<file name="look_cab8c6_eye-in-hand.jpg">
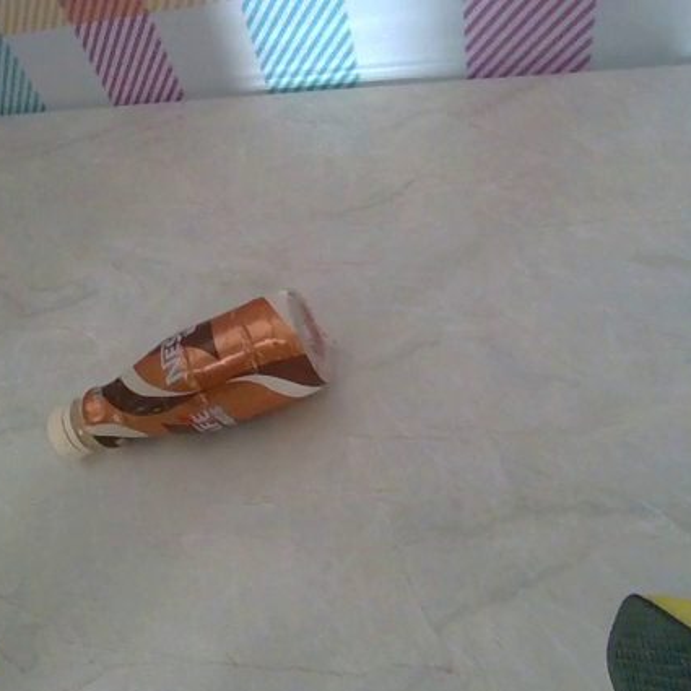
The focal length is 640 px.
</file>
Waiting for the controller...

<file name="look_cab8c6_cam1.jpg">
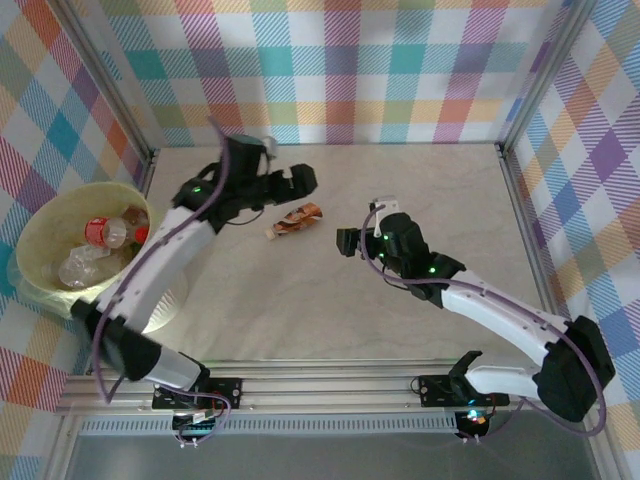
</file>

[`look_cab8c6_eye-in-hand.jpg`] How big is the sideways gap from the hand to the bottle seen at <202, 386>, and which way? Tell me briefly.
Should be 4.4 centimeters to the left.
